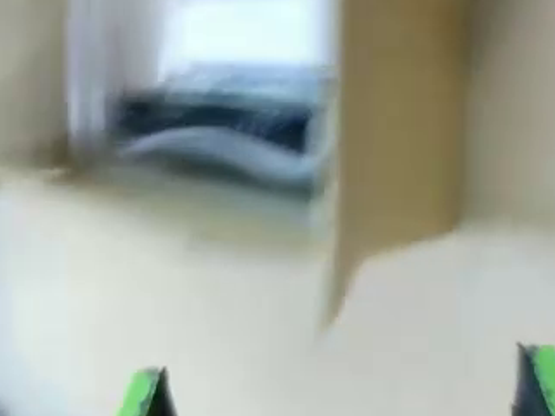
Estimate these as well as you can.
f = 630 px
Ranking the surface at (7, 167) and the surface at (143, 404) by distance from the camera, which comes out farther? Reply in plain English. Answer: The surface at (7, 167) is deeper.
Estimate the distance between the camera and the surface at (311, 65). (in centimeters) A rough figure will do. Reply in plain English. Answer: Around 38 cm.
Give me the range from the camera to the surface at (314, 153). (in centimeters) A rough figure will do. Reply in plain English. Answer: 38 cm.
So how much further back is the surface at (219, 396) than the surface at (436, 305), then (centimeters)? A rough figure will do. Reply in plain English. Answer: Close to 19 cm.
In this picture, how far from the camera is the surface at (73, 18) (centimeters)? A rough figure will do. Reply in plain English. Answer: Maybe 60 cm.
